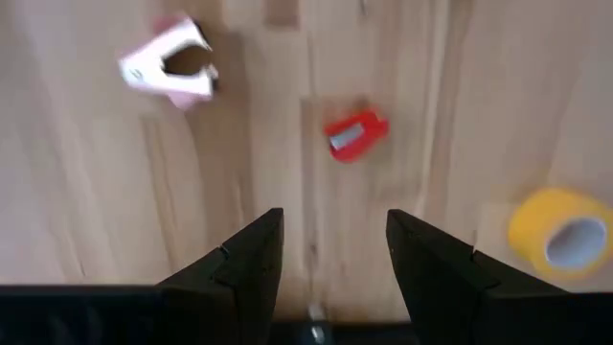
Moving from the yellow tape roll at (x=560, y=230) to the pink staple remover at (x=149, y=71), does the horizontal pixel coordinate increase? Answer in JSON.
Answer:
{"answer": "no"}
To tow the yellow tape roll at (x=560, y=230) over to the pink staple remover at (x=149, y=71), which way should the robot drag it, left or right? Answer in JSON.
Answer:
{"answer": "left"}
